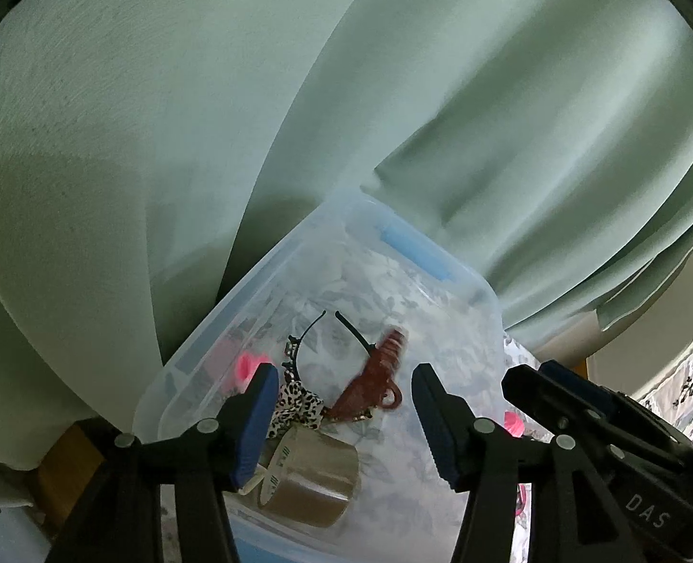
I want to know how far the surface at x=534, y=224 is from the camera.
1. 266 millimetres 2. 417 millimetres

2

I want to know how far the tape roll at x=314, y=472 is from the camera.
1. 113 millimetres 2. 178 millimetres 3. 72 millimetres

2

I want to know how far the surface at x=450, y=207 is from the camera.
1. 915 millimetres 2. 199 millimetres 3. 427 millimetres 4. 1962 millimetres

3

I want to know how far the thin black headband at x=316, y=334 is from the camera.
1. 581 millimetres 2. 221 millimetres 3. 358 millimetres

3

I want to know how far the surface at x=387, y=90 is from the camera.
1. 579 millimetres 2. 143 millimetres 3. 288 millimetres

3

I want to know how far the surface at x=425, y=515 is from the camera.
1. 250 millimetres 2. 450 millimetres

1

